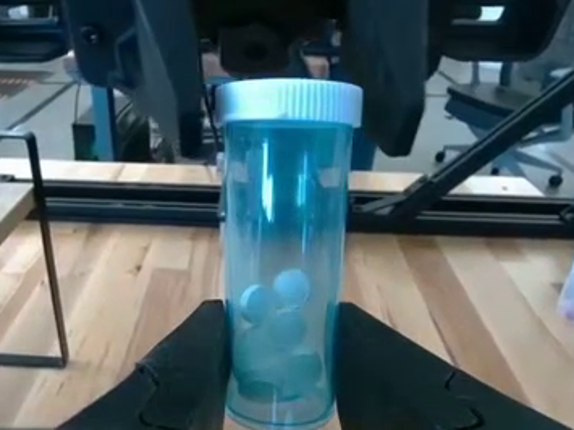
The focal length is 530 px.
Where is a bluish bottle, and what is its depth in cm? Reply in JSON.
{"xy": [291, 118], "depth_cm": 9.0}
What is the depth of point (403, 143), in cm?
11.8
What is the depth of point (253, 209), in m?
0.10
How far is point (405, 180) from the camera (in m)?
0.69
